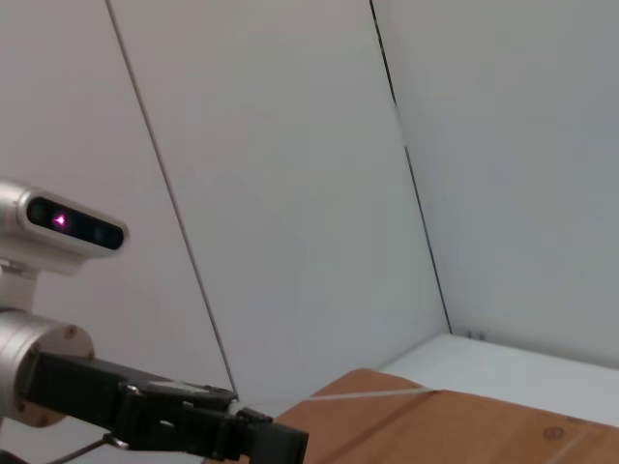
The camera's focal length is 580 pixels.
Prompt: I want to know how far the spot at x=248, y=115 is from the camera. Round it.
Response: 75 cm.

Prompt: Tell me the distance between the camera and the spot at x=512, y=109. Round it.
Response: 75 cm.

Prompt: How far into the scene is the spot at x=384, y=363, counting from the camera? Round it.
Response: 90 cm.

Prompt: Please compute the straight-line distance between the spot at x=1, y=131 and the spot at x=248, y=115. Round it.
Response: 28 cm.

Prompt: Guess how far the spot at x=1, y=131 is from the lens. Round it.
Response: 58 cm.

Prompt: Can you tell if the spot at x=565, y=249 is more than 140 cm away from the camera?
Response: No.

